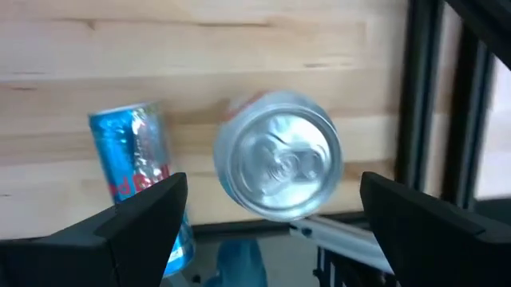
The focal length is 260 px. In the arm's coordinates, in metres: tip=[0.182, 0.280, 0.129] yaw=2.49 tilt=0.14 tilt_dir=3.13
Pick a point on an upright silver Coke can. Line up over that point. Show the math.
Upright silver Coke can: at (279, 163)
Where the gripper would land: (267, 159)
Error right in the image: about 0.007 m
Error up in the image: about -0.002 m
Image right, in the arm's axes = (cos(yaw), sin(yaw)) = (cos(2.49), sin(2.49)) = (-0.795, 0.606)
Image up, in the arm's axes = (-sin(yaw), cos(yaw)) = (-0.606, -0.795)
Move = error right * image right + error up * image up = 0.007 * (-0.795, 0.606) + (-0.002) * (-0.606, -0.795) = (-0.004, 0.006) m
Goal = tip + move = (0.182, 0.280) + (-0.004, 0.006) = (0.178, 0.286) m
Length of the move = sqrt((-0.004)^2 + 0.006^2) = 0.007 m
Already lined up (within 0.02 m)? 0.007 < 0.02, so yes
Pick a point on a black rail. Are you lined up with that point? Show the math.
Black rail: at (423, 96)
Where the gripper would land: (267, 159)
Error right in the image: about 0.170 m
Error up in the image: about 0.025 m
Image right, in the arm's axes = (cos(yaw), sin(yaw)) = (cos(2.49), sin(2.49)) = (-0.795, 0.606)
Image up, in the arm's axes = (-sin(yaw), cos(yaw)) = (-0.606, -0.795)
Move = error right * image right + error up * image up = 0.170 * (-0.795, 0.606) + 0.025 * (-0.606, -0.795) = (-0.150, 0.083) m
Goal = tip + move = (0.182, 0.280) + (-0.150, 0.083) = (0.032, 0.363) m
Length of the move = sqrt((-0.150)^2 + 0.083^2) = 0.171 m
Lined up (within 0.02 m)? 0.171 >= 0.02, so no
